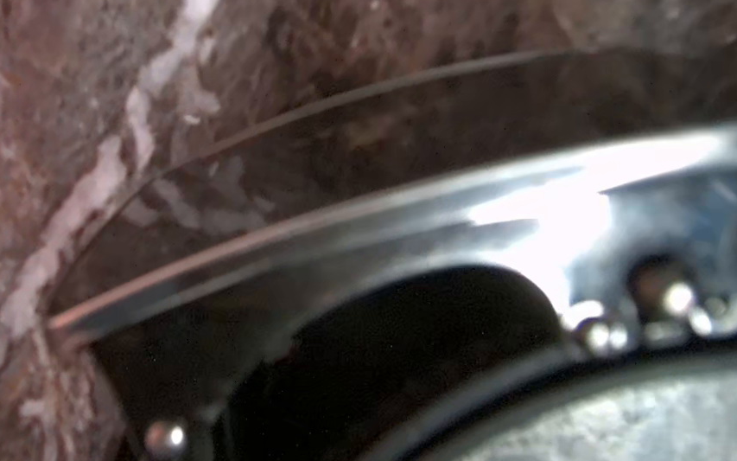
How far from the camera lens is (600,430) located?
101mm

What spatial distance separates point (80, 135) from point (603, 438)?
3.60 inches

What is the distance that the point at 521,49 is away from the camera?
0.085m

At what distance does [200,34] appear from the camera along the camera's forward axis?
81 mm

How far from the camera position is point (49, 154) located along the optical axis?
8.5cm

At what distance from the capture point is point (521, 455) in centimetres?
10.2

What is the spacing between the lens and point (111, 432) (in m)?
0.099

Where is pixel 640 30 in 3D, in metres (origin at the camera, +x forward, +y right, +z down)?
(0.085, 0.036, -0.026)

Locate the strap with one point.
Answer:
[426,221]

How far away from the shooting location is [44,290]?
0.091 metres

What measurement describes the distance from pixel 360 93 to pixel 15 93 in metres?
0.055

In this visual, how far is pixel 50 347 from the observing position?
3.67 inches

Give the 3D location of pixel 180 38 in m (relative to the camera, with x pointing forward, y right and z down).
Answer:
(0.081, -0.028, -0.027)
